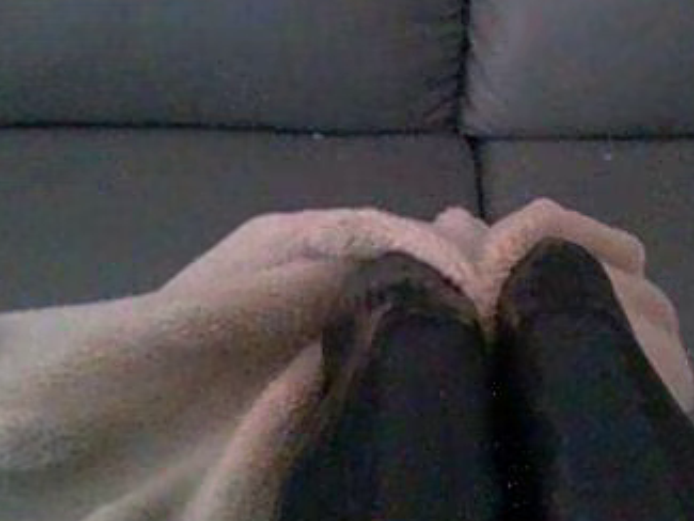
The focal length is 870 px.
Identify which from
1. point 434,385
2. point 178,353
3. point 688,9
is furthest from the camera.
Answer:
point 688,9

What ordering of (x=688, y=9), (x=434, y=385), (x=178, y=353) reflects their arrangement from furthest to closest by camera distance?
1. (x=688, y=9)
2. (x=178, y=353)
3. (x=434, y=385)

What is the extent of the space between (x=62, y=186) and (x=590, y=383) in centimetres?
62.2

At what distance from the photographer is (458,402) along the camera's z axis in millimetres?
67

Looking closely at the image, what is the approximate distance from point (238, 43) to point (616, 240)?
0.599 meters

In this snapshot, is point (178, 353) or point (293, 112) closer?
point (178, 353)

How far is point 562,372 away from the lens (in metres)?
0.070

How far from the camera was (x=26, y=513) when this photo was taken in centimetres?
9.8

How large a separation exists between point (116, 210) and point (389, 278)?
1.843ft

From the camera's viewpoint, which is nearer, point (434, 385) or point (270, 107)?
point (434, 385)

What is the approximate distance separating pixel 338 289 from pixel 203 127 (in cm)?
62.5

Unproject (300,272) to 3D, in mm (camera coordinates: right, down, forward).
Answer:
(-5, 1, 102)

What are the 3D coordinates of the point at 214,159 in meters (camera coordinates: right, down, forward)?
(-0.099, -0.077, 0.672)

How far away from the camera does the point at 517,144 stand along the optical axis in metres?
0.689

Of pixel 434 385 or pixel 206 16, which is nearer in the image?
pixel 434 385

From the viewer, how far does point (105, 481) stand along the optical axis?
99mm

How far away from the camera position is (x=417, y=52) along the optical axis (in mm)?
688

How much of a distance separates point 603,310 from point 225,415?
45mm

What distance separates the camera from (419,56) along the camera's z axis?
2.262ft

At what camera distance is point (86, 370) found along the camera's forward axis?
101 millimetres

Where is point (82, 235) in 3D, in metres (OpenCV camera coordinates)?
(-0.177, -0.017, 0.603)

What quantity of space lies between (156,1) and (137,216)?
0.573 ft

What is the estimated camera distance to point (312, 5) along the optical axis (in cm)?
67.1
